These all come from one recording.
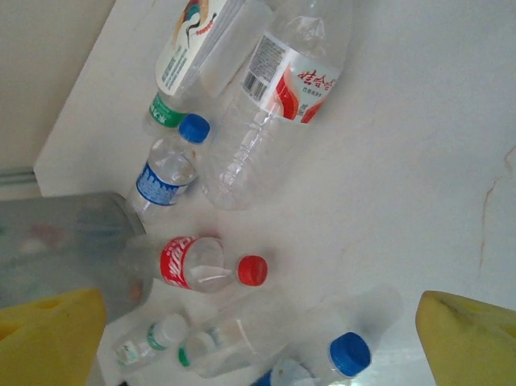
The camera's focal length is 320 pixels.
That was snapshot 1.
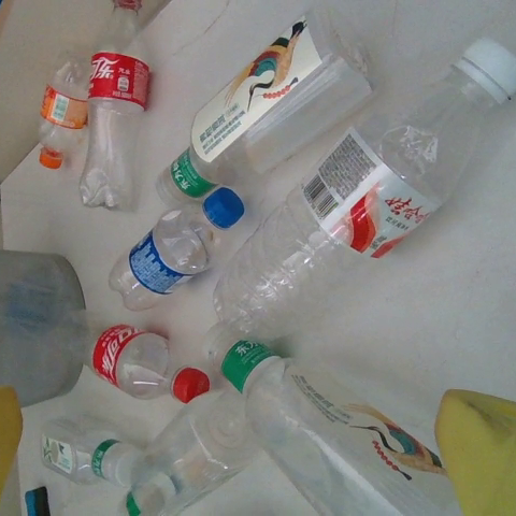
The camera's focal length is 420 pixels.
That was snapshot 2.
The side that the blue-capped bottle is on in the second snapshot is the left.
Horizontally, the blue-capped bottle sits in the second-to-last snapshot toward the left.
